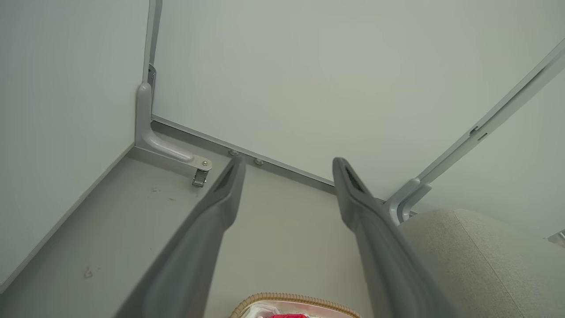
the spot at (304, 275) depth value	588 millimetres
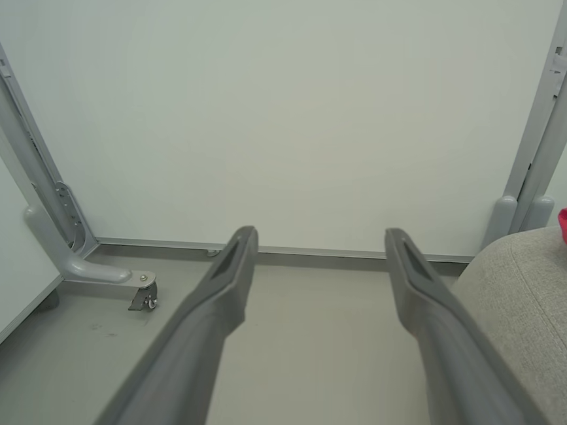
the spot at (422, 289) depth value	78 millimetres
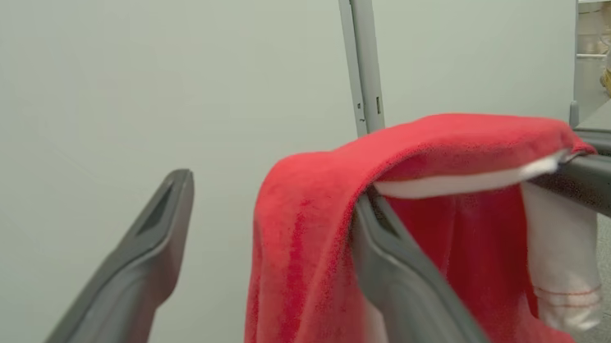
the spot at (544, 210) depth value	186 millimetres
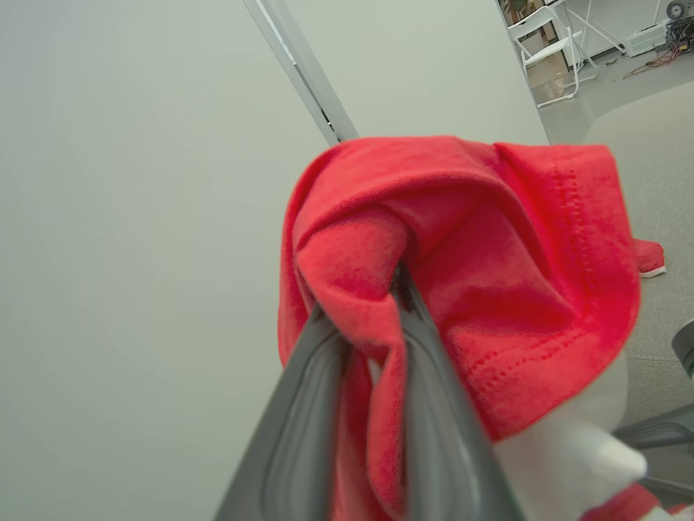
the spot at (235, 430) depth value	532 millimetres
